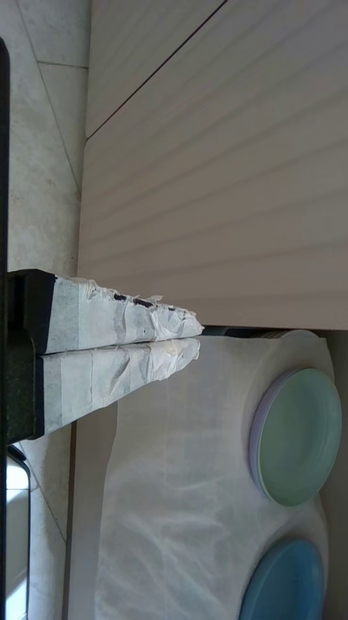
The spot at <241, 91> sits fourteen inches from the camera.
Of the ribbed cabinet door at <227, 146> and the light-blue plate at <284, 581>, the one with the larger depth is the light-blue plate.
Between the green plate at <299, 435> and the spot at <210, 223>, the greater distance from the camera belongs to the green plate at <299, 435>.
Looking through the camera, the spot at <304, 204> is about eleven inches away.
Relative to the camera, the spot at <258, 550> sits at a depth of seventeen inches.
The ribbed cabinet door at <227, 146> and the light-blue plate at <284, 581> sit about twenty-four inches from each other.
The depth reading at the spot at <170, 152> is eighteen inches.
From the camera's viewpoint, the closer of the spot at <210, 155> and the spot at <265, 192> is the spot at <265, 192>.
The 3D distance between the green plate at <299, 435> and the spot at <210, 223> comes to fourteen inches.
